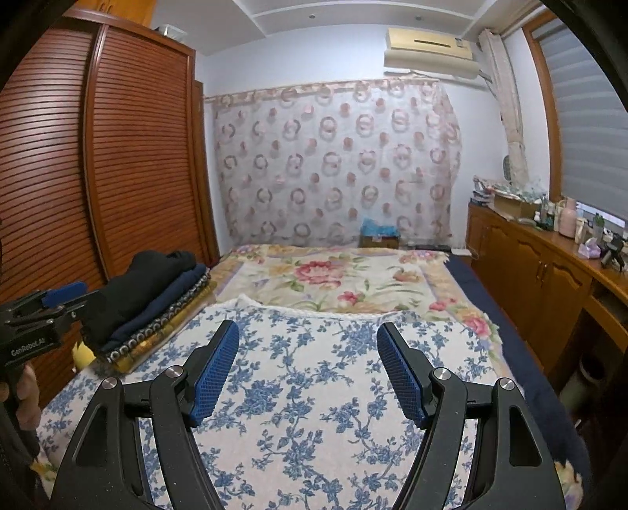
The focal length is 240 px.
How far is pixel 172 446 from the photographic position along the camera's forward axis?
0.136ft

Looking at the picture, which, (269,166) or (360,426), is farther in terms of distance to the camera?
(269,166)

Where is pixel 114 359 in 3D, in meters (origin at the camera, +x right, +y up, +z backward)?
(-0.296, -0.152, -0.259)

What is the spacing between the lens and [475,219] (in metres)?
1.73

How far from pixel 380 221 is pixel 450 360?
187.2 centimetres

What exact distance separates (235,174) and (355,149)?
1.12 meters

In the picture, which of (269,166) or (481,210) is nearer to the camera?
(481,210)

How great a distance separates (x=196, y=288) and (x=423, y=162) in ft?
6.53

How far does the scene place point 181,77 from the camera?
3.045 feet

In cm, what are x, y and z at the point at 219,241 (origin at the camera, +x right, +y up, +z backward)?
(-91.6, 19.5, -240.0)

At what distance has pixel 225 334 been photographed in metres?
0.10

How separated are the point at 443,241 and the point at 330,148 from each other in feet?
4.29

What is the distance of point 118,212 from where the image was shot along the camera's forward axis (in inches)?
28.83

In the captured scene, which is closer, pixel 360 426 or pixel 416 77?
pixel 360 426

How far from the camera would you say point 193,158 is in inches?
46.98

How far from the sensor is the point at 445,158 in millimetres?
1683

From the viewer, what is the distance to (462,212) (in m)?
1.86

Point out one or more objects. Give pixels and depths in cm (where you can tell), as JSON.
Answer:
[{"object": "wooden cabinet", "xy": [550, 275]}, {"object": "rose-patterned blanket", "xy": [334, 275], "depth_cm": 121.4}]
